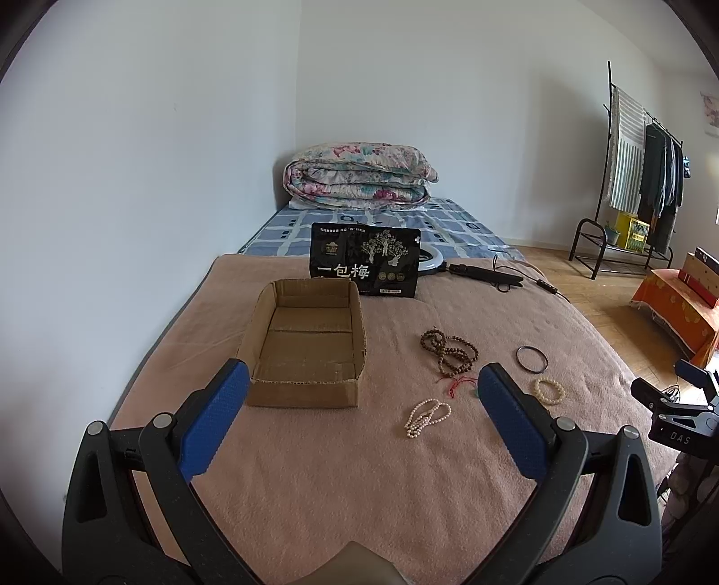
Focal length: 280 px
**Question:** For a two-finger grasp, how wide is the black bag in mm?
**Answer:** roughly 146 mm

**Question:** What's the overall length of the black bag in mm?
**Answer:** roughly 234 mm

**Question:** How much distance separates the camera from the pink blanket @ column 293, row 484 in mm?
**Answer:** roughly 249 mm

